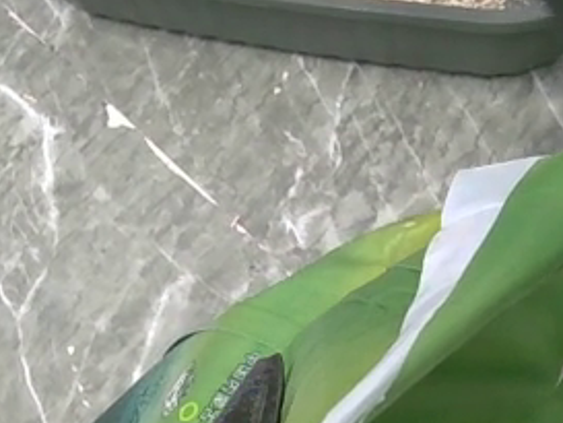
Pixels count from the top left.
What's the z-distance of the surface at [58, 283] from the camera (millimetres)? Close to 412 mm.
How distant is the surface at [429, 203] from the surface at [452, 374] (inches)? It's about 9.6 in.
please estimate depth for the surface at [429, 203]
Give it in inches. Depth: 15.5 in.
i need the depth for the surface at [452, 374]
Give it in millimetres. The surface at [452, 374] sits about 155 mm away.
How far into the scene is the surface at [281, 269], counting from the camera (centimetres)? Approximately 39.1 cm.
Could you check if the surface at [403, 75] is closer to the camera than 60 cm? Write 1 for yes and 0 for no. 1
